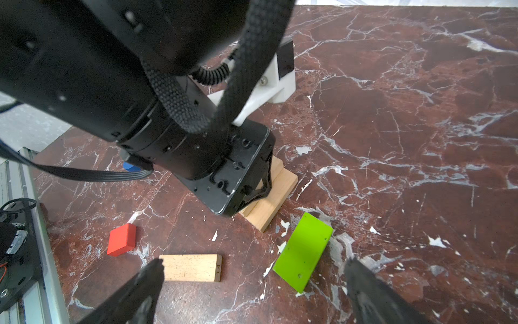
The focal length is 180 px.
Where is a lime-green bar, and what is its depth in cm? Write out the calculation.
Pixel: (304, 252)
Opposite edges: (286, 281), (321, 221)
Size in the image = sqrt((321 - 286)^2 + (281 - 221)^2) = 69 px
Physical size: about 6.0 cm
Distance from the camera = focal length * physical size / size in the image = 180 * 6.0 / 69 = 15.7 cm
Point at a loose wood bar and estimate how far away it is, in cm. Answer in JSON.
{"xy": [190, 267], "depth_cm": 20.2}
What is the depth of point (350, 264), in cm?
9.0
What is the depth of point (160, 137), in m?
0.098
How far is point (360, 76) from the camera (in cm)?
29.5
